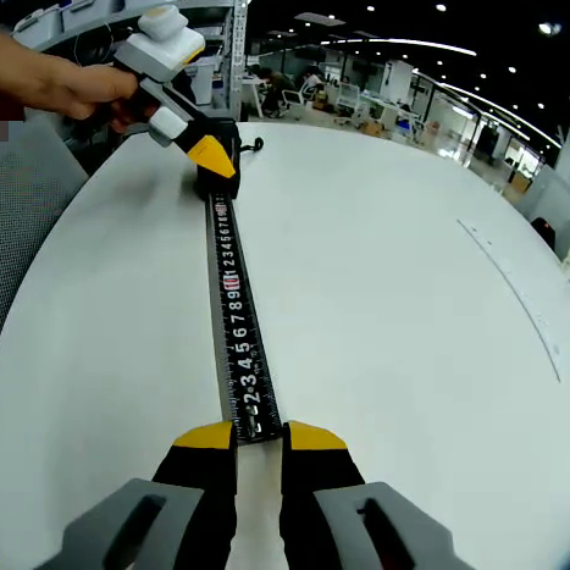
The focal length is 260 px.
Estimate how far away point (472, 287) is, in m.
0.217
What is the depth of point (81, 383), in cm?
13.1
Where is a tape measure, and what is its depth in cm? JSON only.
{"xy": [245, 375], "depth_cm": 13.1}
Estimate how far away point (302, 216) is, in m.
0.258
